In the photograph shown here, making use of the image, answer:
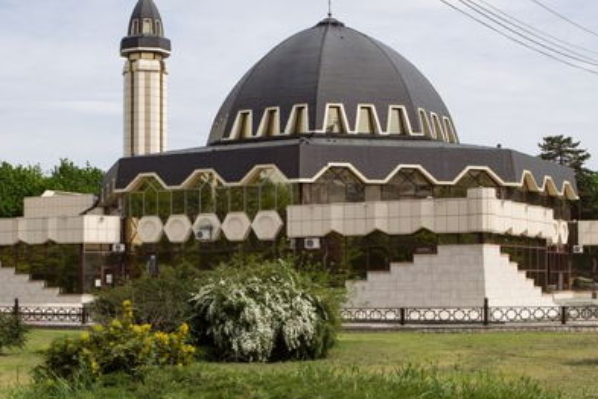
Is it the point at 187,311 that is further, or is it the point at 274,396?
the point at 187,311

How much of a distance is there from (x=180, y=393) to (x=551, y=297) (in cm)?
4519

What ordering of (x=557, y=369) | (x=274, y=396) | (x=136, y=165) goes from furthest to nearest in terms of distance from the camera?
(x=136, y=165)
(x=557, y=369)
(x=274, y=396)

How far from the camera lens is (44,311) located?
4583cm

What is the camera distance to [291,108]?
64117mm

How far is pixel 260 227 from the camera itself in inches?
2184

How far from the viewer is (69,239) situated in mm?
60832

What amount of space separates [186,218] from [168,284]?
30.6 m

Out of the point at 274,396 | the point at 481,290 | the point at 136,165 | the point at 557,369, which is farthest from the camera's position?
the point at 136,165

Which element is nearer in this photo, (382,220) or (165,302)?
(165,302)

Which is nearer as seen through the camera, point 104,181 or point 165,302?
point 165,302

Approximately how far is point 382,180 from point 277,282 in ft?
97.7

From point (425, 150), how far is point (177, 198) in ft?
45.3

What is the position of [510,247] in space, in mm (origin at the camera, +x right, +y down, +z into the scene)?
(10354, 2347, 52586)

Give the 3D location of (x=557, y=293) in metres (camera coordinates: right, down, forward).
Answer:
(14.41, 5.21, 59.86)

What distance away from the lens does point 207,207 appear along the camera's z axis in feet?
189

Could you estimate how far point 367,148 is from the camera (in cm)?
5627

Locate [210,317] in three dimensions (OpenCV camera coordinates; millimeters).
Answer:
(-2137, 2855, 25899)

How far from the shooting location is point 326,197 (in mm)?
55680

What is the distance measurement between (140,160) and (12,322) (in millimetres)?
34136

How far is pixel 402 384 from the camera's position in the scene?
45.9ft

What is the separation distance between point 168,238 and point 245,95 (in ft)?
40.3

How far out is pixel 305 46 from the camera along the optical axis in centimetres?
6775
